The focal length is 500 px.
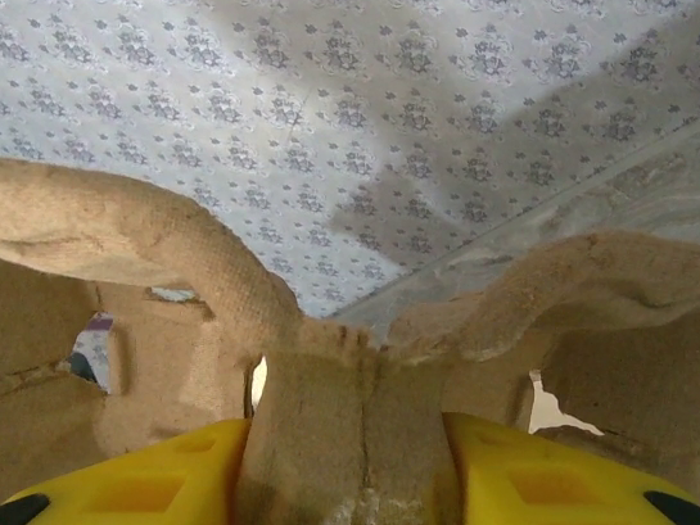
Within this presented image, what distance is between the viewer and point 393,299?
3.001 ft

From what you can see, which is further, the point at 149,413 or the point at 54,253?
the point at 149,413

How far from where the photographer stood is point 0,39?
2.053 feet

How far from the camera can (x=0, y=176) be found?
0.068 meters

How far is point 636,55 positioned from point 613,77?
0.032 meters

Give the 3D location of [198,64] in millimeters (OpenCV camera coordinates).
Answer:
(-194, -253, 631)

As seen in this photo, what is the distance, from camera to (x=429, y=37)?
575mm

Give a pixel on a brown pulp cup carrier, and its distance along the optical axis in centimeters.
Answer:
[352,417], 7.3 centimeters

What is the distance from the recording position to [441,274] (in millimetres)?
842

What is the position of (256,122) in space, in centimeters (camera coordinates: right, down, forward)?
(-13.1, -19.6, 69.3)

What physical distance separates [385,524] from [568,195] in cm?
71.5

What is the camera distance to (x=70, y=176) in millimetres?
67

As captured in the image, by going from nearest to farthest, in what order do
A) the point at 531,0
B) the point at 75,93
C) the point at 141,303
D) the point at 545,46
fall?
the point at 141,303 → the point at 531,0 → the point at 545,46 → the point at 75,93

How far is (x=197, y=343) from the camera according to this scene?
111 millimetres

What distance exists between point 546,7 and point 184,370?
1.879 feet

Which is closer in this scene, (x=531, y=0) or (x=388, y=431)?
(x=388, y=431)

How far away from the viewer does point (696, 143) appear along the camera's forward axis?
1.924ft

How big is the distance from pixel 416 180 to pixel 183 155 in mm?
357
